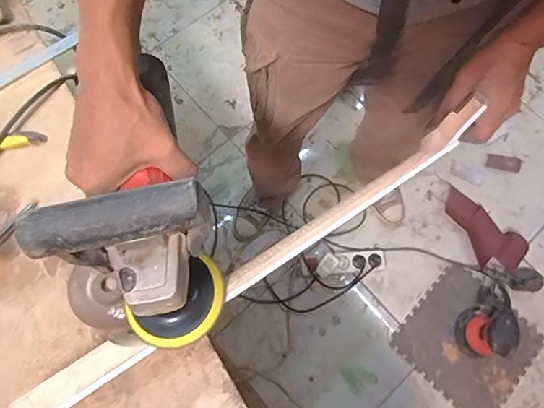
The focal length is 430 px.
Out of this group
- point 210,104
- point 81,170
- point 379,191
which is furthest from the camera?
point 210,104

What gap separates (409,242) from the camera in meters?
1.250

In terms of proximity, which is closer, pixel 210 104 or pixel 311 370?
pixel 311 370

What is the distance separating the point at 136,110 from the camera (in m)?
0.334

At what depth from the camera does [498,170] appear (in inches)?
51.94

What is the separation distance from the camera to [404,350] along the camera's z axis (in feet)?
3.839

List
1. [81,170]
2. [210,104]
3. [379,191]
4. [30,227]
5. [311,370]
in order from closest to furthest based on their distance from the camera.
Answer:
[30,227] < [81,170] < [379,191] < [311,370] < [210,104]

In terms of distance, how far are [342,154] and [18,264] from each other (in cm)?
99.2

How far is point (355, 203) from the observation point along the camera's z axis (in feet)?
1.499

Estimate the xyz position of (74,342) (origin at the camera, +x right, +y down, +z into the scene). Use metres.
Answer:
(-0.209, 0.145, 0.448)

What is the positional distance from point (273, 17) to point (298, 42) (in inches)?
1.80

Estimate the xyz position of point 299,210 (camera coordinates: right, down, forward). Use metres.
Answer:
(0.074, 0.016, 1.239)

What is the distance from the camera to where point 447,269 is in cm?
122.6

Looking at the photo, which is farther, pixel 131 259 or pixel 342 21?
pixel 342 21

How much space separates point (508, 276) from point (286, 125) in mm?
793

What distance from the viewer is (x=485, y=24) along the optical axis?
0.491 m

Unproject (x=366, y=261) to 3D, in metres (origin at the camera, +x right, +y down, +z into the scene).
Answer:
(0.249, 0.149, 1.180)

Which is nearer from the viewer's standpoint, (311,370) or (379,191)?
(379,191)

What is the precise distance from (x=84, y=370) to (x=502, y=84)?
1.732ft

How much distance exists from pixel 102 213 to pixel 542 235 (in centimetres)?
134.0

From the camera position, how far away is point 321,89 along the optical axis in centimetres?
65.3

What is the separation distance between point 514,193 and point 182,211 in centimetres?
129.5

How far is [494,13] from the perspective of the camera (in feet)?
1.558
